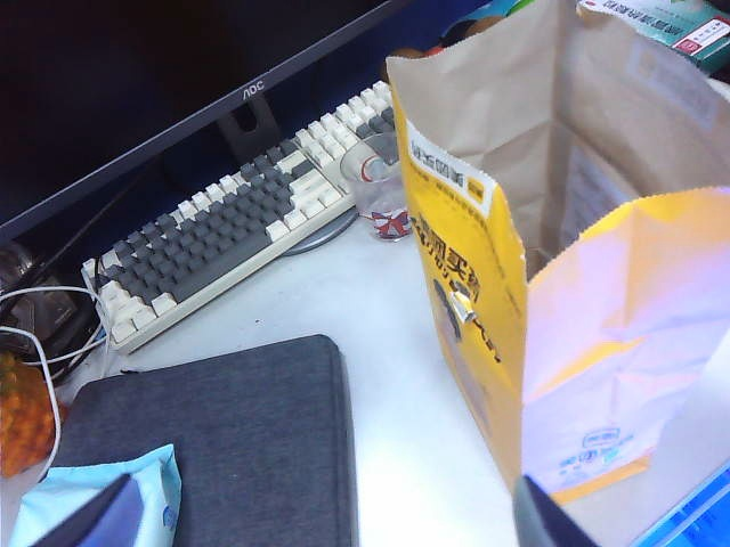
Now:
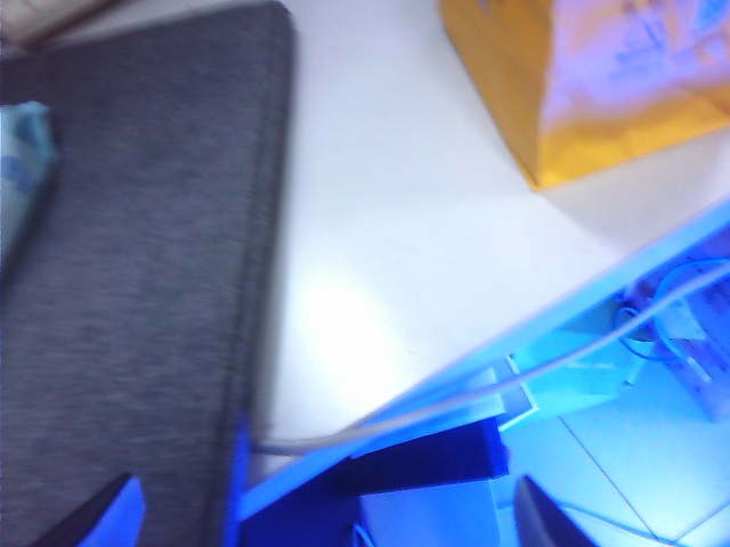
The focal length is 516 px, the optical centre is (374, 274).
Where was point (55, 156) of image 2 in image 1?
[185, 485]
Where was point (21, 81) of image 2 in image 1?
[141, 404]
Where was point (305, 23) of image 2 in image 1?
[347, 345]
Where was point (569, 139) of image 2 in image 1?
hidden
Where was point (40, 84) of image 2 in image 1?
[158, 410]
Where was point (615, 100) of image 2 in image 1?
[568, 485]
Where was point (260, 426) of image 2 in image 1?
out of view
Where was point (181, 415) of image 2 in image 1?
out of view
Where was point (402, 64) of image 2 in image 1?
[422, 391]
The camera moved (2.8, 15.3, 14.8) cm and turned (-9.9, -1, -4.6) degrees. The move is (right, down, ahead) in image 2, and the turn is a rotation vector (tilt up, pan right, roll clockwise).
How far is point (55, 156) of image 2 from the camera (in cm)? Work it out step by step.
Match in image 1: (185, 485)
Lens distortion: small
With the camera's turn undone = (185, 485) rotated by (9.9, 1, 4.6) degrees = (192, 372)
Parallax in y = 372 - 156 = 216 px
Pixels from centre = 372 - 274 = 98 px
Depth = (focal length * move down - pixels from centre * move ahead) / parallax = (516 * 15.3 - 98 * 14.8) / 216 = (7894.8 - 1450.4) / 216 = 6444.4 / 216 = 29.8 cm
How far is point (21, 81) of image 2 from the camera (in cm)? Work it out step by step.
Match in image 1: (141, 404)
Lens distortion: small
With the camera's turn undone = (141, 404) rotated by (9.9, 1, 4.6) degrees = (151, 294)
Parallax in y = 294 - 81 = 213 px
Pixels from centre = 294 - 274 = 20 px
Depth = (focal length * move down - pixels from centre * move ahead) / parallax = (516 * 15.3 - 20 * 14.8) / 213 = (7894.8 - 296) / 213 = 7598.8 / 213 = 35.7 cm
